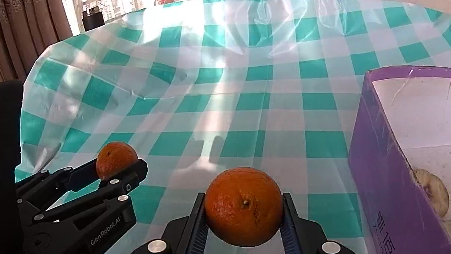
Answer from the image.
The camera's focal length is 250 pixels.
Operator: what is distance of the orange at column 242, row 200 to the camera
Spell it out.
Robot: four inches
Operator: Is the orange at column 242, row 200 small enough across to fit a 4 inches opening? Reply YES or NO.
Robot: YES
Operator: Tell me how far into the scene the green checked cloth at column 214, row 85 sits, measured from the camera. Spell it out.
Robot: twenty inches
